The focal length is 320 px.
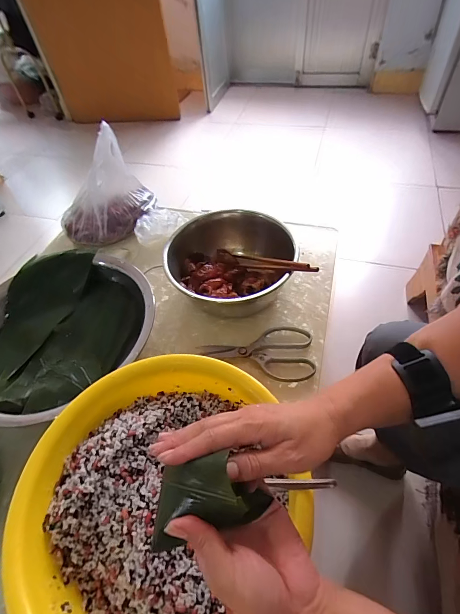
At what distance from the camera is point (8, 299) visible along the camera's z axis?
58.9 cm

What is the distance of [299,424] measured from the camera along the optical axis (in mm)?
263

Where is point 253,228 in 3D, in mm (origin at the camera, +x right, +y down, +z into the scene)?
(50, -170, 690)

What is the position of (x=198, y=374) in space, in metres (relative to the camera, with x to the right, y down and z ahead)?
(-0.044, 0.093, 0.440)

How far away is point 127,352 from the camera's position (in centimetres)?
61.3

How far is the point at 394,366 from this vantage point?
294 mm

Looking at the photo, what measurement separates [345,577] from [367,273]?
39.05 inches

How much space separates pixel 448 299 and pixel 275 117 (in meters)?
1.99

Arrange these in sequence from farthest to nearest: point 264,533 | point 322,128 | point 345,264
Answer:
point 322,128
point 345,264
point 264,533

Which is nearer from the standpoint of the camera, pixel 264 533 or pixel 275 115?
pixel 264 533

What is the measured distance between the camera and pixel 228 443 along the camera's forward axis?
0.26 m

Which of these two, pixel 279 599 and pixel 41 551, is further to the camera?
pixel 41 551

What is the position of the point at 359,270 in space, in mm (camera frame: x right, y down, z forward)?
(527, -148, 1297)

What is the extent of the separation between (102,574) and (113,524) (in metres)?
0.05

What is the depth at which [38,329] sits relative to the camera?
1.953 ft

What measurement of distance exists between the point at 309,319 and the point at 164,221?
40.1 cm

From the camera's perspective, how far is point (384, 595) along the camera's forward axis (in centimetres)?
70.4

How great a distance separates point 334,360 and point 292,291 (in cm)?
89.4

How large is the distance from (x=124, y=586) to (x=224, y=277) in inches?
18.92

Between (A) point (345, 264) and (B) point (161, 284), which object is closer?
(B) point (161, 284)

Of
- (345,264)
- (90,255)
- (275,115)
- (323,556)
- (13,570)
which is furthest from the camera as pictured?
(275,115)

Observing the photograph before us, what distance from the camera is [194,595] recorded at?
1.016ft

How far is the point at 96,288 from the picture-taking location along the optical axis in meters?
0.64
